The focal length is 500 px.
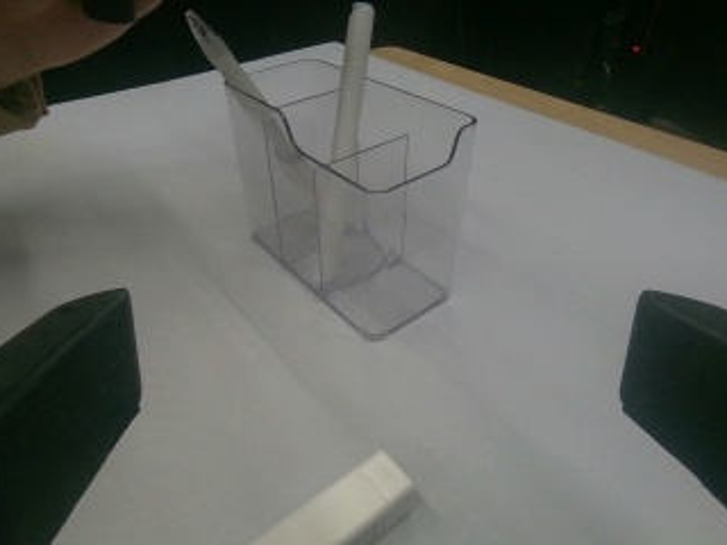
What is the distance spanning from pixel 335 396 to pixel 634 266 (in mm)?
199

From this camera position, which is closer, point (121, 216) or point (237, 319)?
point (237, 319)

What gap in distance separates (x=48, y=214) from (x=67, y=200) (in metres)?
0.02

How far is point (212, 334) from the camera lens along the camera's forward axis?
253 mm

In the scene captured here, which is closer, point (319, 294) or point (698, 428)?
point (698, 428)

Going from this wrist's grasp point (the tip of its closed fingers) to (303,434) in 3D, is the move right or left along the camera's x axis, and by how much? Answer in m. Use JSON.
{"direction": "left", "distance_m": 0.026}

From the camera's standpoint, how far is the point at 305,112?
25.7 cm

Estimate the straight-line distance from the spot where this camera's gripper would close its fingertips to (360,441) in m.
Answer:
0.11

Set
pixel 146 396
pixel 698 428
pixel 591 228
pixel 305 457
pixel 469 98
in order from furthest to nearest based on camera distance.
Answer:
pixel 469 98 → pixel 591 228 → pixel 146 396 → pixel 305 457 → pixel 698 428

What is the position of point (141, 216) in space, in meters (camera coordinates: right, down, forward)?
(-0.159, -0.040, 0.342)

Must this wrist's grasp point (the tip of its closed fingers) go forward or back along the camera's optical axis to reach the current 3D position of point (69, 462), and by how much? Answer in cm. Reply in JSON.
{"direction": "back", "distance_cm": 4.9}

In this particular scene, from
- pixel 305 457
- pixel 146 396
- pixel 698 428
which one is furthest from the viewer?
pixel 146 396

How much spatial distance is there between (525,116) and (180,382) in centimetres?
40.1

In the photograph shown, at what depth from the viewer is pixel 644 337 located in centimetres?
8.3

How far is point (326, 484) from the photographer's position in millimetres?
192

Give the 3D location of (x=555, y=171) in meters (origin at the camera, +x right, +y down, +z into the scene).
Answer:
(0.147, -0.078, 0.393)

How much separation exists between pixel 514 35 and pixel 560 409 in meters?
1.67

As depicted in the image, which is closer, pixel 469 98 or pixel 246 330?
pixel 246 330

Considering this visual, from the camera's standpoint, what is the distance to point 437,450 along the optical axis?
0.672ft

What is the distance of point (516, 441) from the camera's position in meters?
0.21

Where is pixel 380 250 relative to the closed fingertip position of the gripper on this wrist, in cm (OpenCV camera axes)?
(0.7, -1.6, 10.4)

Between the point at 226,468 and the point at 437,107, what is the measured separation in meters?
0.18

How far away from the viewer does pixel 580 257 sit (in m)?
0.31

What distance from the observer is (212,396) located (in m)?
0.22

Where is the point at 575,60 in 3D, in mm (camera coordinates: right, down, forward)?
(737, -742, 1778)

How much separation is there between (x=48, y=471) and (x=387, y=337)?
20.1 centimetres

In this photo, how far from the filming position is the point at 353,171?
0.24 meters
